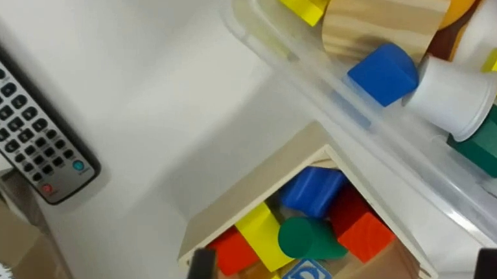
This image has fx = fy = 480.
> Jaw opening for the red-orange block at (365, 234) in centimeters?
2.9cm.
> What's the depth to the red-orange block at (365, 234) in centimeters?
30.0cm.
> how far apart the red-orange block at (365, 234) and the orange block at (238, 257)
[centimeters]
9.2cm.
